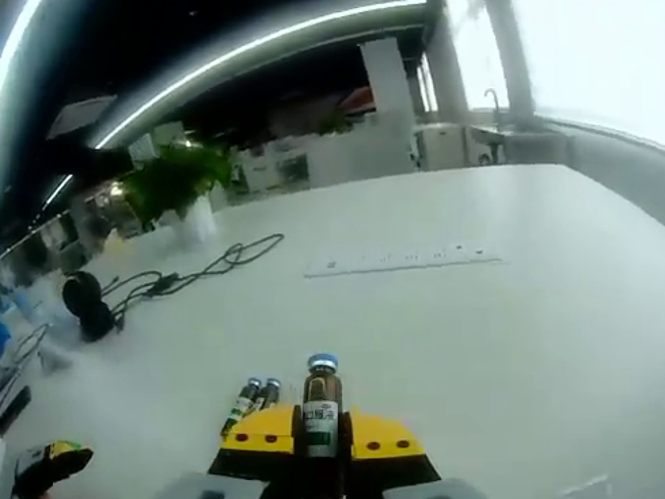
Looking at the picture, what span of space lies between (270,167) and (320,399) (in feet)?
14.97

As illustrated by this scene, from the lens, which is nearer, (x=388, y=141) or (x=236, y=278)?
(x=236, y=278)

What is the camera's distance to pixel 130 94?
9.725 ft

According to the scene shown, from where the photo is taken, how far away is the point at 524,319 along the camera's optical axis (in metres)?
0.24

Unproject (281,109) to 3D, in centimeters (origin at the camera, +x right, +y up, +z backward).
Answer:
(-89.6, 252.1, -463.9)

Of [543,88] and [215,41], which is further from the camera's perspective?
[215,41]

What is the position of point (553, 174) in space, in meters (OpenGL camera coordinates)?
(0.658, 0.241, -0.653)

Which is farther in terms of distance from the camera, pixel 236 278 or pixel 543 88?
pixel 543 88

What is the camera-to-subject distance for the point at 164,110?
3912 mm

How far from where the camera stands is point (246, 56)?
3.47 meters

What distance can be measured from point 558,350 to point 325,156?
122.4 centimetres

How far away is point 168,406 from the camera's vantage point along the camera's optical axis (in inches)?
9.70

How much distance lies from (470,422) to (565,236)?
0.37 metres

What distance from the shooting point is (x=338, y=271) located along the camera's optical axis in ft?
1.41

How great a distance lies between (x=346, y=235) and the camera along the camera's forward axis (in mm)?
551

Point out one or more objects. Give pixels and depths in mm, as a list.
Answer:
- green plant (174, 182): 685 mm
- blue cap (322, 361): 127 mm

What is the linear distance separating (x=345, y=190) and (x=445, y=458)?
2.628 feet

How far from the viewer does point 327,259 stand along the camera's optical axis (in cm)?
47.7
